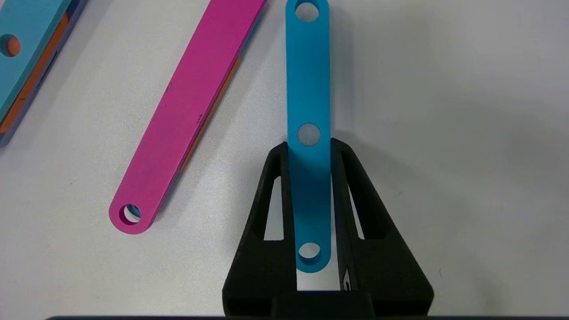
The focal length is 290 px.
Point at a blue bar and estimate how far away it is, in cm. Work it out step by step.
Location: (308, 89)
Edges: (287, 136), (331, 136)
Apparent size = 331 - 287 = 44 px
True size ≈ 1.8 cm
Depth = focal length · true size / apparent size = 290 · 1.8 / 44 = 11.9 cm
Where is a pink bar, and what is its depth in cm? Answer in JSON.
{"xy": [187, 116], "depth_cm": 12.1}
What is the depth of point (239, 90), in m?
0.133
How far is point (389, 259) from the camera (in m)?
0.078
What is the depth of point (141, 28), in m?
0.130
